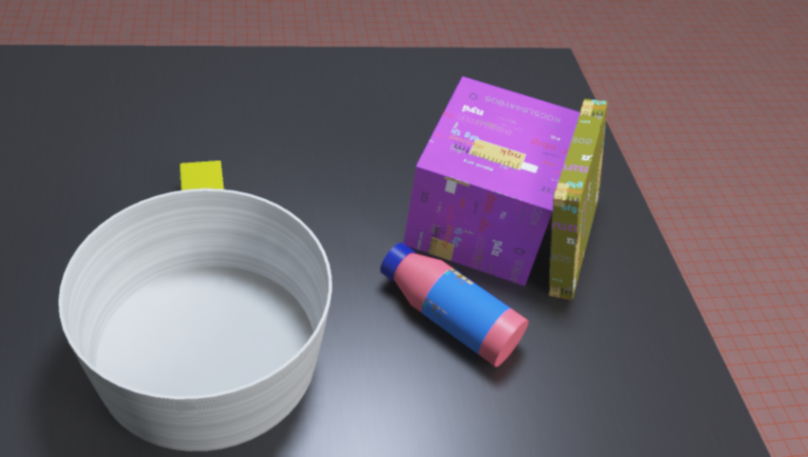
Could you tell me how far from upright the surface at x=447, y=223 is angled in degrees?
0 degrees
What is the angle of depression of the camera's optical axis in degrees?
47 degrees
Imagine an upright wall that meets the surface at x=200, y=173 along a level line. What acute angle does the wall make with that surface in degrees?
90 degrees
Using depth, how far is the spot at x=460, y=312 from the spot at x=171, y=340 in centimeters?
21.5 centimeters
